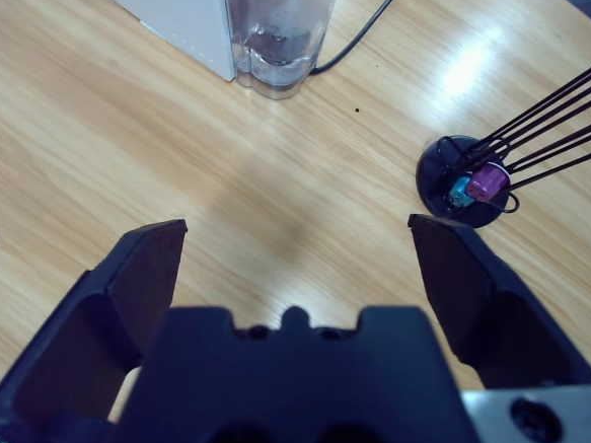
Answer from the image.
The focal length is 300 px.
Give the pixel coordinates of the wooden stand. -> no wooden stand visible
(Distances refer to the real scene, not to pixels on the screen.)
What distance separates the point at (348, 318) from the point at (584, 178)? Roughly is fine. Write numbers in words. -> three hundred sixty millimetres
Find the black capsule stand and give the pixel. -> (434, 185)
